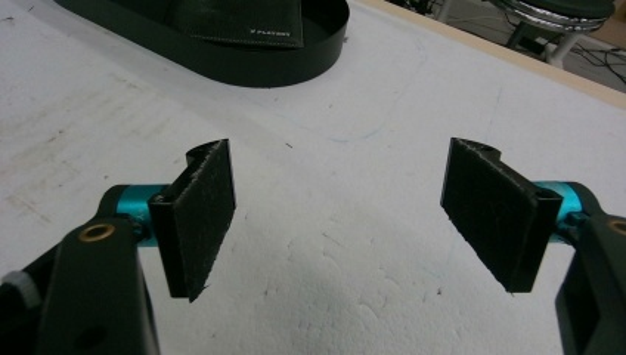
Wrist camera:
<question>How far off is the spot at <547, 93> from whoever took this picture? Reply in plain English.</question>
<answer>The estimated depth of the spot at <547, 93> from the camera is 28.3 centimeters.</answer>
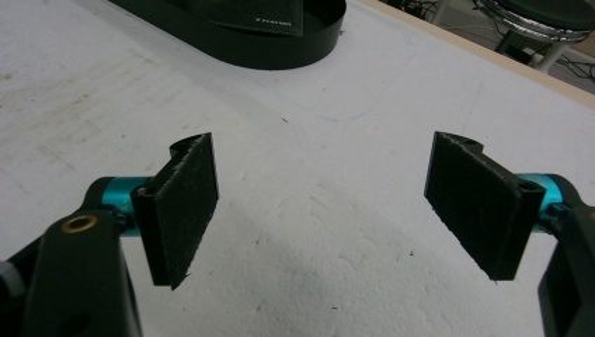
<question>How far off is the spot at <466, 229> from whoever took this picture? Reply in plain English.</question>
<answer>The estimated depth of the spot at <466, 229> from the camera is 8.9 centimeters.</answer>
